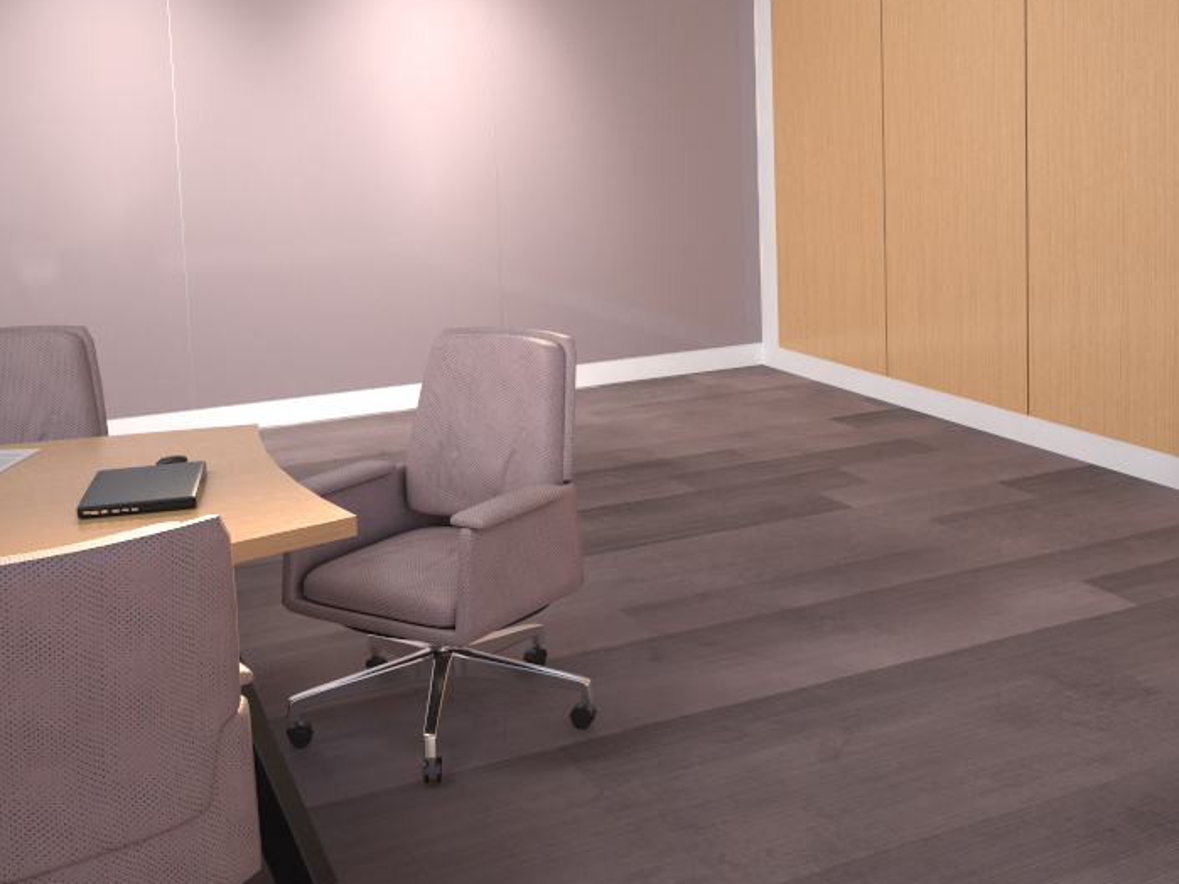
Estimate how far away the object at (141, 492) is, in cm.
317.2
